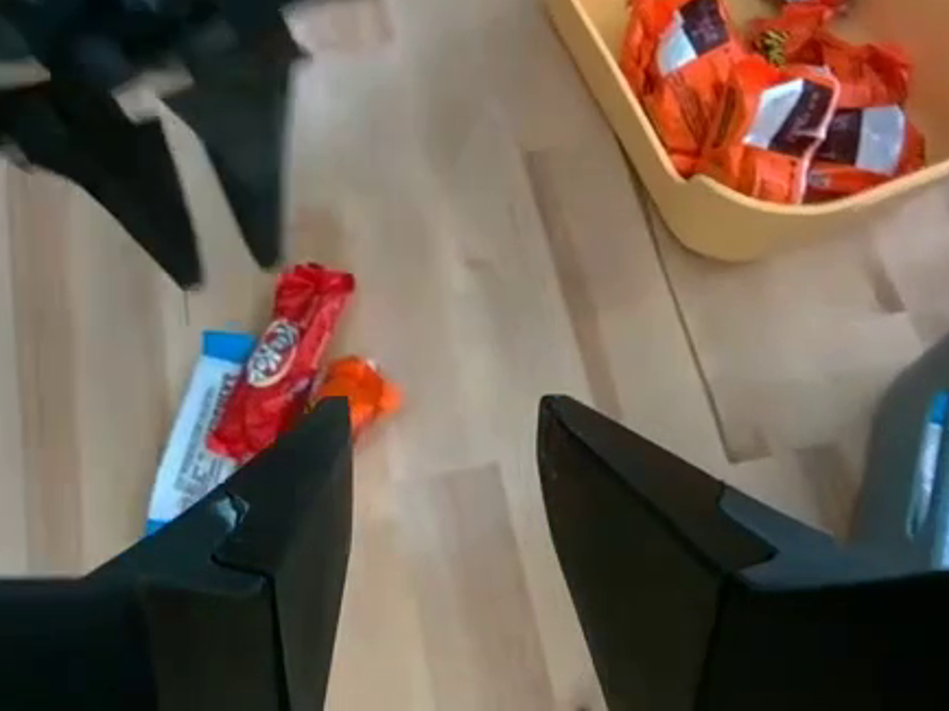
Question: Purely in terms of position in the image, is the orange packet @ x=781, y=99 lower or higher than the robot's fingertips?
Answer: higher

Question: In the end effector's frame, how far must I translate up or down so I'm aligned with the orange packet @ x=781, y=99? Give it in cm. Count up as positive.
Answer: 3.8

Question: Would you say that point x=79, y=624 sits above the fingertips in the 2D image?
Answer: no

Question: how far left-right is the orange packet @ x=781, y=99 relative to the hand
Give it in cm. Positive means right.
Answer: 13.4

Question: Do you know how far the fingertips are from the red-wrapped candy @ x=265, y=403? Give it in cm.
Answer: 18.9

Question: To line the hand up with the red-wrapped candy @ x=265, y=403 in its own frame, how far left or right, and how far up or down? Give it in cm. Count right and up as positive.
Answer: [-6.3, -7.8]

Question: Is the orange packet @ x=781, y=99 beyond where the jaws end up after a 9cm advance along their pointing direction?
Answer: yes

